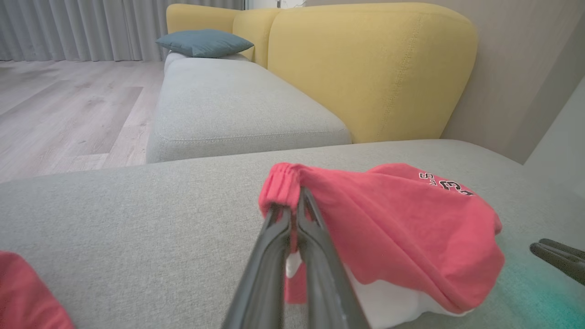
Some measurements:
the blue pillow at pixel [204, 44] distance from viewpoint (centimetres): 135.8
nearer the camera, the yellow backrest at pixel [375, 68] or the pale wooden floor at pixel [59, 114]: yellow backrest
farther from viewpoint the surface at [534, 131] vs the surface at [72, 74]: surface at [72, 74]
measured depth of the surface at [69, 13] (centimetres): 232.3
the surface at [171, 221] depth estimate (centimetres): 24.1
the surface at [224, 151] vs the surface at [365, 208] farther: surface at [224, 151]
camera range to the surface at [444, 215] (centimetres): 16.5
